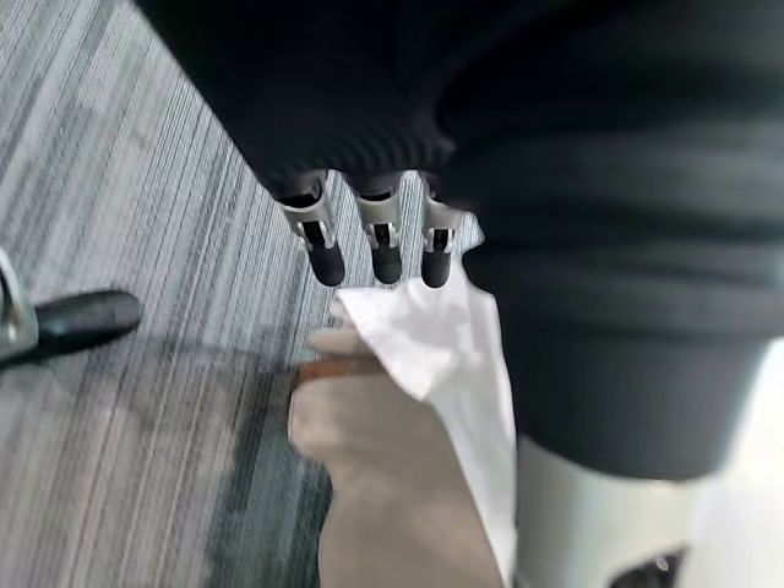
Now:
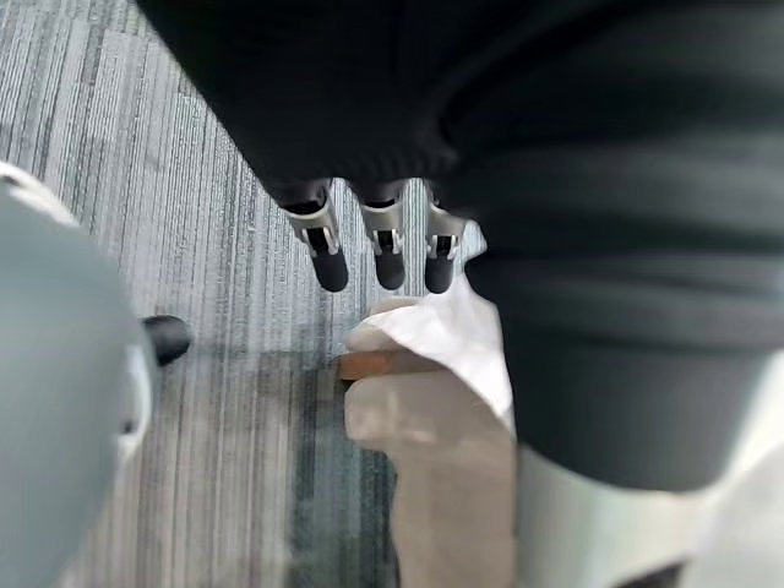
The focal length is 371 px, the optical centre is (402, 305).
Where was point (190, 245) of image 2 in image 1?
[161, 226]
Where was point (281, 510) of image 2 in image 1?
[207, 520]
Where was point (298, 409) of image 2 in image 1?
[245, 413]
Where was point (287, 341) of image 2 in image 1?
[246, 339]
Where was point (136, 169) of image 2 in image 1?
[120, 143]
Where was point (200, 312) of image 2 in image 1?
[158, 296]
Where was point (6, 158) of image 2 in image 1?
out of view
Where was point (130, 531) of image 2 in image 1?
[35, 520]
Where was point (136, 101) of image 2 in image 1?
[134, 77]
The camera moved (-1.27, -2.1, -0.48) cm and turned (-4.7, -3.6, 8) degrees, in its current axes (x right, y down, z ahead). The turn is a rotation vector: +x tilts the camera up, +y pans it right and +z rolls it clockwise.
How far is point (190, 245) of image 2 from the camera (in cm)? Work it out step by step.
Same point in image 1: (161, 226)
Lens distortion: small
With the camera's turn undone = (161, 226) rotated by (4.7, 3.6, -8) degrees = (179, 230)
Parallax in y = 230 − 245 = -15 px
Pixels from centre = 230 − 305 = -75 px
Depth = (focal length × move down − pixels from centre × move ahead) ÷ parallax = (371 × (-2.1) − (-75) × (-0.48)) ÷ (-15) = (-779.1 − 36) ÷ (-15) = -815.1 ÷ (-15) = 54.3 cm
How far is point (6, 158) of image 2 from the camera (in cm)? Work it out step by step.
Same point in image 1: out of view, so can't triangulate
Depth ≈ 45.2 cm
